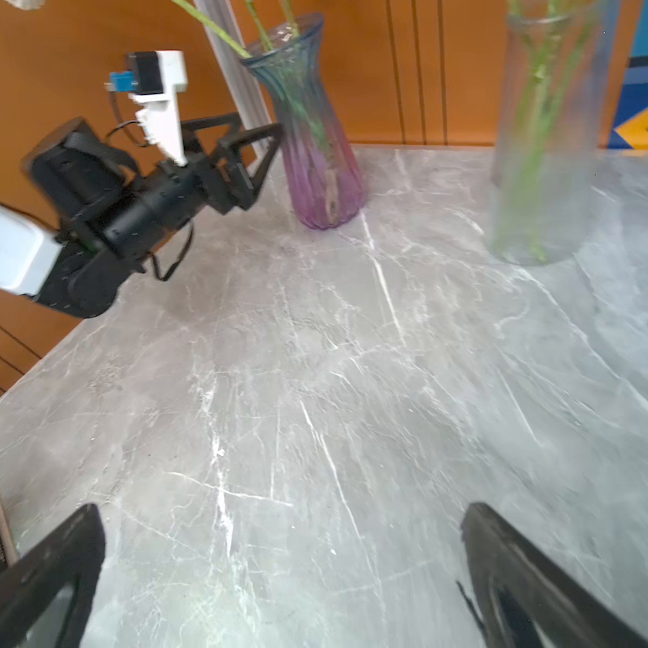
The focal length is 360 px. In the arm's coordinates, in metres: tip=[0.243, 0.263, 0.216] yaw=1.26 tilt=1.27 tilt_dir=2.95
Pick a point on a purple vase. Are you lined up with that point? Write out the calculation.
Purple vase: pixel (325, 183)
Where the gripper would land, going straight down: (396, 626)
Error right in the picture ≈ 0.013 m, after correcting for the viewing angle (in raw pixels, the point is left of the landing spot)
Error up in the picture ≈ 0.413 m
Picture right, in the arm's axes = (cos(yaw), sin(yaw)) = (cos(1.26), sin(1.26)) = (0.306, 0.952)
Picture up, in the arm's axes = (-sin(yaw), cos(yaw)) = (-0.952, 0.306)
Move = error right × picture right + error up × picture up = 0.013 × (0.306, 0.952) + 0.413 × (-0.952, 0.306) = (-0.389, 0.139) m
Goal = tip + move = (0.243, 0.263) + (-0.389, 0.139) = (-0.146, 0.402) m
Length of the move = √((-0.389)² + 0.139²) = 0.413 m
Lined up (within 0.02 m)? 0.413 ≥ 0.02, so no
